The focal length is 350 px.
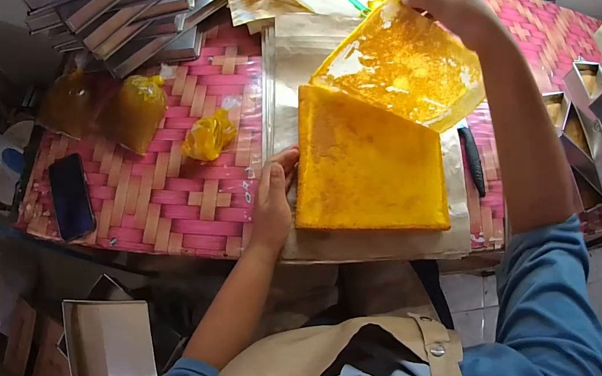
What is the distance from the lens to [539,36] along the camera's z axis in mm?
633

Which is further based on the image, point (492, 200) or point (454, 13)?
point (492, 200)

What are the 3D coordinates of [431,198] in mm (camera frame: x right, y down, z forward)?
(186, 18, 476)

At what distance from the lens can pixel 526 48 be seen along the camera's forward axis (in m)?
0.62

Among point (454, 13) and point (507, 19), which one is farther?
point (507, 19)

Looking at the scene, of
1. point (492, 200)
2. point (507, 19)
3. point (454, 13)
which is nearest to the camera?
point (454, 13)

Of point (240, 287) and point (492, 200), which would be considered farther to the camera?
point (492, 200)

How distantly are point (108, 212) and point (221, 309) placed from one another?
0.838 ft

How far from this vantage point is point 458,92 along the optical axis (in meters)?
0.42

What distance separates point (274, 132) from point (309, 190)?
0.398 ft

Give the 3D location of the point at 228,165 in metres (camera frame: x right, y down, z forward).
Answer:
(-0.111, -0.034, 0.527)

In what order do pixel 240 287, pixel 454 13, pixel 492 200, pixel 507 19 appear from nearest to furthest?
pixel 454 13 < pixel 240 287 < pixel 492 200 < pixel 507 19

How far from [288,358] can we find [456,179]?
1.207 ft

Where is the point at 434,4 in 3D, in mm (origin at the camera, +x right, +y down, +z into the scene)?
(135, -173, 289)

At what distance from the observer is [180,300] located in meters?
0.84

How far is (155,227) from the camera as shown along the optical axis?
0.49m

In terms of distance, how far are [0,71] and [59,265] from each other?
3.208ft

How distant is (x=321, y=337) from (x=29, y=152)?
61.7 cm

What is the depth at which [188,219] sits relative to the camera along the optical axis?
499 mm

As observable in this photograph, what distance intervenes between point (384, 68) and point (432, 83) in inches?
2.64

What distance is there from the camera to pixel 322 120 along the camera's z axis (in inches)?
20.00

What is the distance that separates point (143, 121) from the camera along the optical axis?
1.685 ft

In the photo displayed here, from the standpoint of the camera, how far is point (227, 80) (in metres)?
0.57
